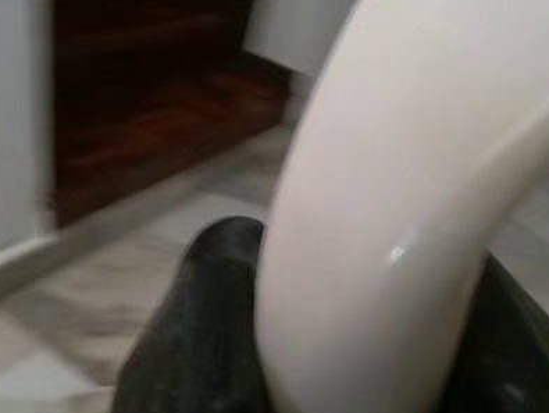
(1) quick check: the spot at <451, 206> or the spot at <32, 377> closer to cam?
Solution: spot at <451, 206>
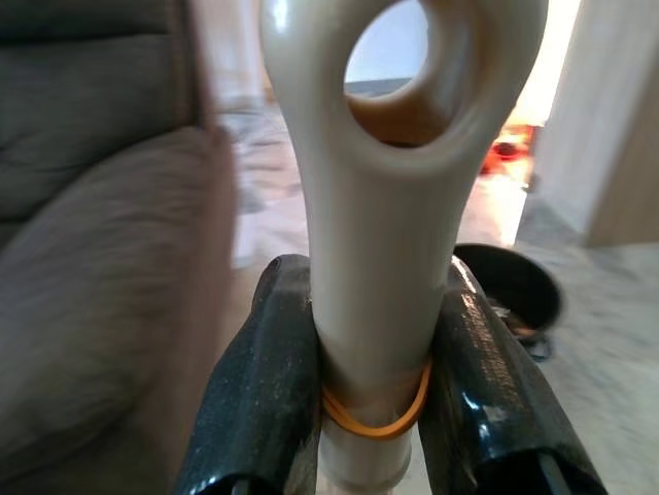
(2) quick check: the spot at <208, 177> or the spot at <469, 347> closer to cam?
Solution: spot at <469, 347>
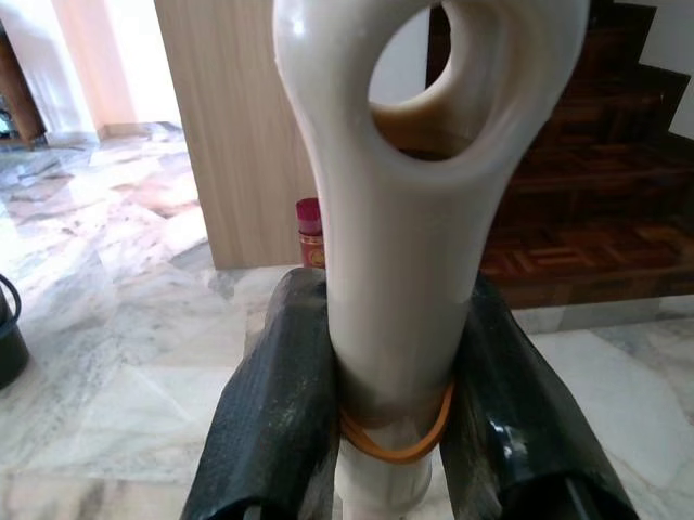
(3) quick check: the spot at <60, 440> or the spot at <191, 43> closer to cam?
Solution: spot at <60, 440>
